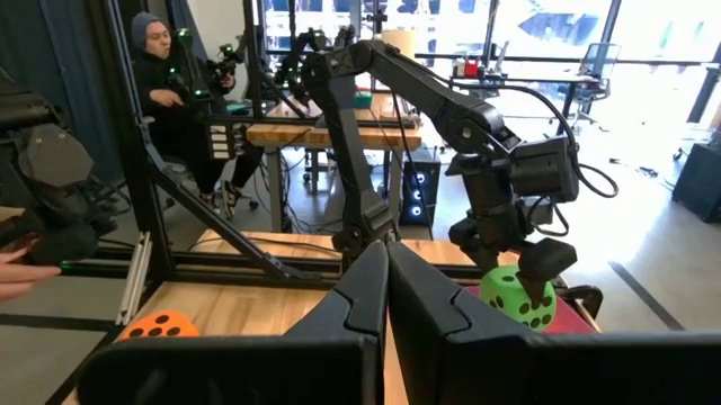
In its own frame, the gripper should go toward the green die by 17.1 cm to the right and 21.7 cm down.
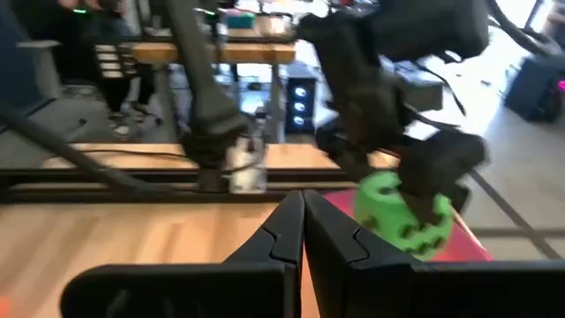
In its own frame, the gripper should go toward the pink tray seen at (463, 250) by 21.8 cm to the right and 17.8 cm down.
